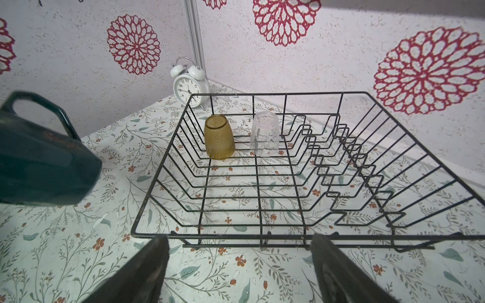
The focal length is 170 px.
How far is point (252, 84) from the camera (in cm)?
67.6
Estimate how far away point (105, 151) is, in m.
0.470
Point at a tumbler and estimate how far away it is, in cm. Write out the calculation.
Pixel: (219, 137)
Opposite edges: (204, 140), (233, 134)
Span in pixels = sqrt((233 - 204)^2 + (140 - 134)^2) = 30 px
Real span ≈ 6.5 cm
Distance = focal length * real span / span in pixels = 170 * 6.5 / 30 = 36.8 cm
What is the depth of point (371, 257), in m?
0.281
